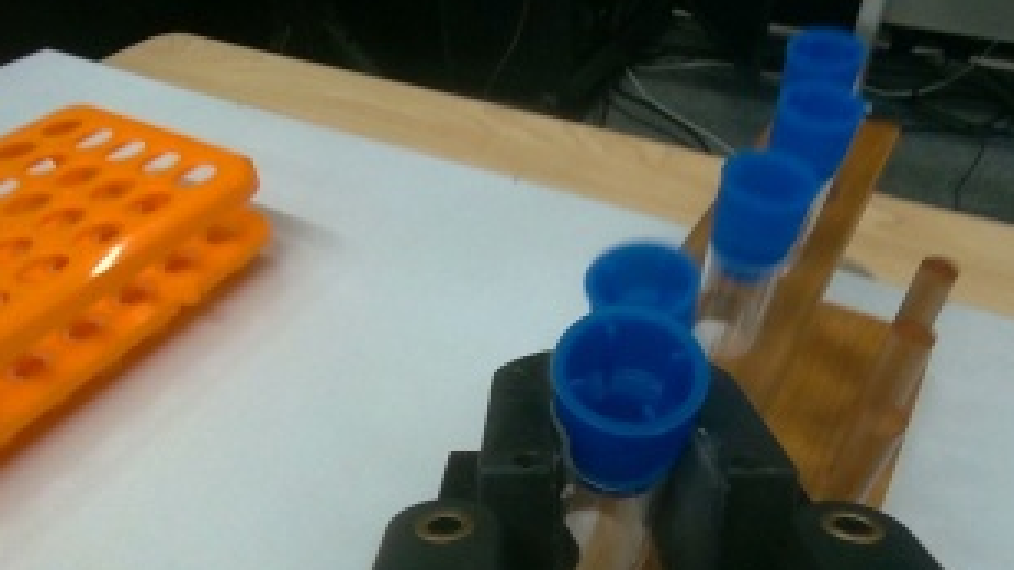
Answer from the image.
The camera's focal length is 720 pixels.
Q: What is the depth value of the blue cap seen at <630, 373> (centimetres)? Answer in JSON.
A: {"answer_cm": 8.5}
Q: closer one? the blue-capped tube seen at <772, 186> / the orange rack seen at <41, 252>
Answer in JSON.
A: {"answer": "blue-capped tube"}
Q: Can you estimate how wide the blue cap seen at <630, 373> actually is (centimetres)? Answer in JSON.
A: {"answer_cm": 1.6}
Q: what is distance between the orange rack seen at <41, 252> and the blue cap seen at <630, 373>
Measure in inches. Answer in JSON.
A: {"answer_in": 10.1}
